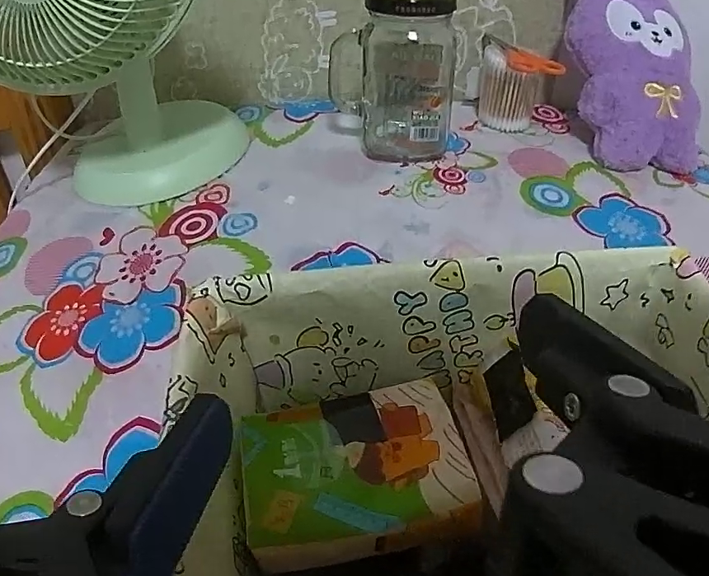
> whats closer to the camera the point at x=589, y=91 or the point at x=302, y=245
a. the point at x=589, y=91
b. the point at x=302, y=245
b.
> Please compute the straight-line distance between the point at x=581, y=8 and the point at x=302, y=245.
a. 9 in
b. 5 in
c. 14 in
c.
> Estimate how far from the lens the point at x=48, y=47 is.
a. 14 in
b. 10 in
b.
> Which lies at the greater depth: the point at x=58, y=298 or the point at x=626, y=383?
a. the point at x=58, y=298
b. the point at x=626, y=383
a.
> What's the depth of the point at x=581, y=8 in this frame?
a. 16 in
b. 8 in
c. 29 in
a.
